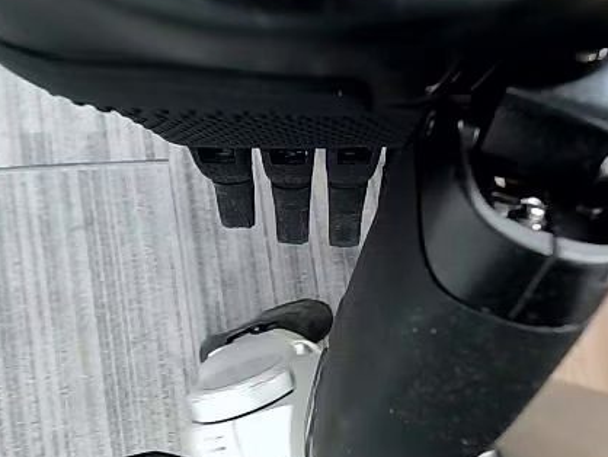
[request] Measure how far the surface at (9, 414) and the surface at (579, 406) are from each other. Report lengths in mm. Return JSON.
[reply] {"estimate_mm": 625}
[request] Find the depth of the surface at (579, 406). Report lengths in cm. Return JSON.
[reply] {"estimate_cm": 15.0}
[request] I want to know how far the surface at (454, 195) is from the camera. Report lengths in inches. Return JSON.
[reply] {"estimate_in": 2.3}
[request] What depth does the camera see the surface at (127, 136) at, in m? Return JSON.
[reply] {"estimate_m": 0.608}
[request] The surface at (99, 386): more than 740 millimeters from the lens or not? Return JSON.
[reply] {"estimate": false}
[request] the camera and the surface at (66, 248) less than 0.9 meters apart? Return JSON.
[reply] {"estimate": true}
